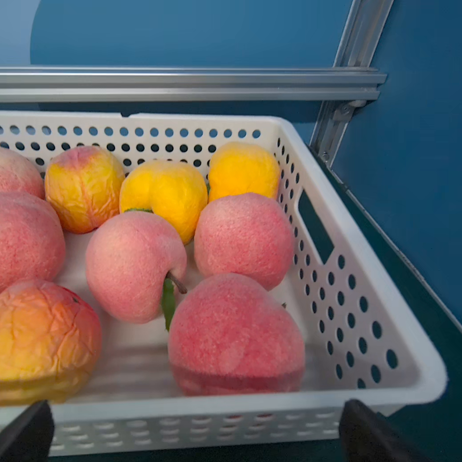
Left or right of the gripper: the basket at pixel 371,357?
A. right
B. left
A
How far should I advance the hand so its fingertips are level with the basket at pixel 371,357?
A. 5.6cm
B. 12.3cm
A
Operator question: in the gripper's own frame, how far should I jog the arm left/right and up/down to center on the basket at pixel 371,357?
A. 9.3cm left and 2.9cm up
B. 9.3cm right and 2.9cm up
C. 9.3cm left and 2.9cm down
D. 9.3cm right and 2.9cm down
D
